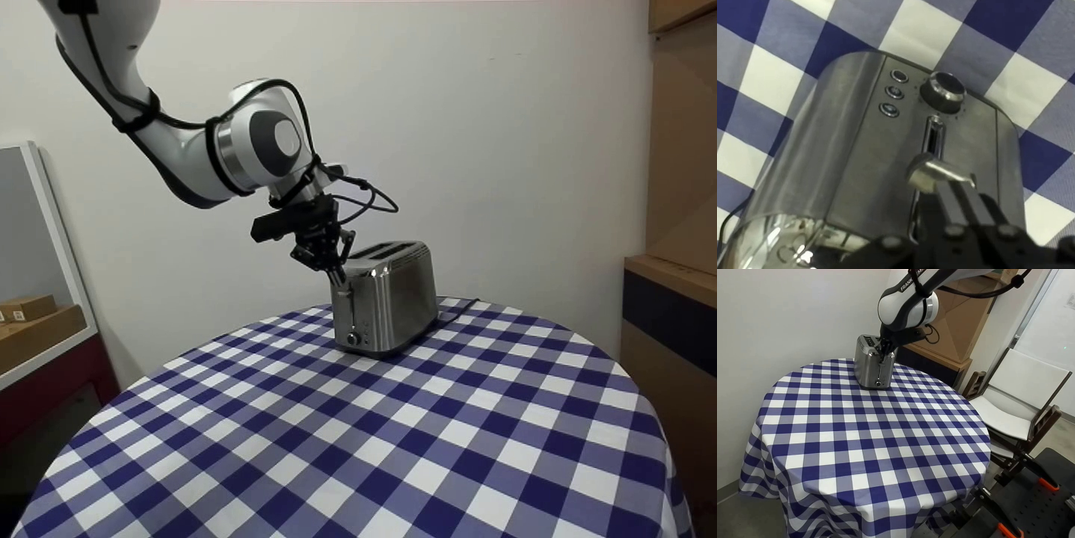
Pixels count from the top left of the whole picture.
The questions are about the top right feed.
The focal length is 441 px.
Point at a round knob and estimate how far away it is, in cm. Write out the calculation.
Position in the image: (944, 91)
Opposite edges: (928, 78), (960, 107)
Size in the image = √((960 - 928)² + (107 - 78)²) = 43 px
Actual size ≈ 2.6 cm
Distance from the camera = focal length × actual size / size in the image = 441 × 2.6 / 43 = 26.7 cm
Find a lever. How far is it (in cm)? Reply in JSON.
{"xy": [931, 171], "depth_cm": 18.7}
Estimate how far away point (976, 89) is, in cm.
31.0
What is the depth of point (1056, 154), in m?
0.33
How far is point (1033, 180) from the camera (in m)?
0.34
